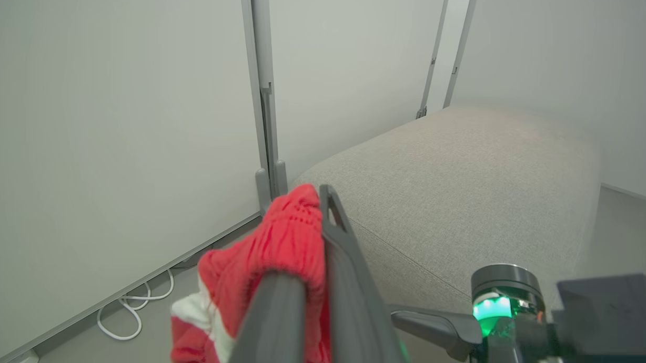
what is distance of the spot at pixel (x=581, y=224) to the camera
(in mm)
455

Tell me the distance from the camera to the spot at pixel (x=561, y=124). (in mm)
902

Of the spot at pixel (x=427, y=70) and the spot at pixel (x=555, y=264), which sits deeper in the scene?
spot at pixel (x=427, y=70)

how far is it the spot at pixel (x=58, y=220) to the spot at pixel (x=167, y=117)
(in mm)
295

